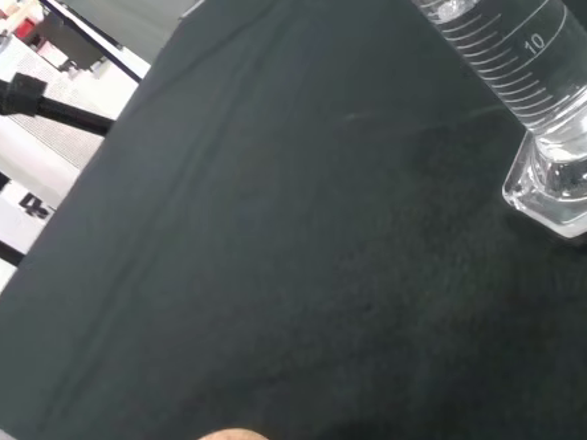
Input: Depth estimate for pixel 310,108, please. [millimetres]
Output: 401
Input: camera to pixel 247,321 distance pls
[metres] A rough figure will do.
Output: 0.31
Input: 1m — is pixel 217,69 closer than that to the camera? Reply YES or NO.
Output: YES
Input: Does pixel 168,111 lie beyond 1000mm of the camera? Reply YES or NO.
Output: NO
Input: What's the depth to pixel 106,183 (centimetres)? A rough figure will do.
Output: 62
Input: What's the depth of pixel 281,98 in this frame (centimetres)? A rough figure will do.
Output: 44
